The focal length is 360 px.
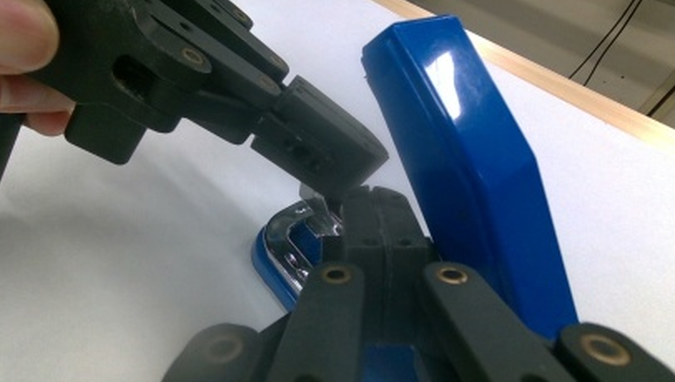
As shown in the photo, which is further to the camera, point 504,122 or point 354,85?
point 354,85

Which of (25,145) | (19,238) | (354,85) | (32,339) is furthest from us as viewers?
(354,85)

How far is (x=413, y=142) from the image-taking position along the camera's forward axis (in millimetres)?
95

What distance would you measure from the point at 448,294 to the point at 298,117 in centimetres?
6.9

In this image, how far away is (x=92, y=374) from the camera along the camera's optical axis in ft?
0.37

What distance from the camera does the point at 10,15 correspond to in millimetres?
64

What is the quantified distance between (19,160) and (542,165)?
0.28 m

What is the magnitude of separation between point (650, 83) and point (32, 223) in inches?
57.08

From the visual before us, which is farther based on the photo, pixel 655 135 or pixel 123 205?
pixel 655 135

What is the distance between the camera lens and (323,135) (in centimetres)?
11.1

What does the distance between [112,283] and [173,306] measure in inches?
1.00

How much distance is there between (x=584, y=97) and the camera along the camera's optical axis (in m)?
0.34

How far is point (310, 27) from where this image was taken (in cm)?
31.0

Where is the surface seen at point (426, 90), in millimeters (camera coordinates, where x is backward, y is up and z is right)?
(-89, 25, 22)

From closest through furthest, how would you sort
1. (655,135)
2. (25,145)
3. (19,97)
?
(19,97) < (25,145) < (655,135)

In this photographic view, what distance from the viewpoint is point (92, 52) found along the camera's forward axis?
79 mm

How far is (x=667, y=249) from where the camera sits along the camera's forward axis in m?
0.18

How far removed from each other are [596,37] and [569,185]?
1.18 metres

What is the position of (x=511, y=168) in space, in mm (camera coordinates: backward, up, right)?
(-90, 6, 43)

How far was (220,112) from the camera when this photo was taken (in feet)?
0.31

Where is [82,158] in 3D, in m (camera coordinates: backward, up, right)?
(-0.173, 0.016, -0.122)

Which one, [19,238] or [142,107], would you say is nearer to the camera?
[142,107]

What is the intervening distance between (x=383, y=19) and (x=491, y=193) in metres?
0.31
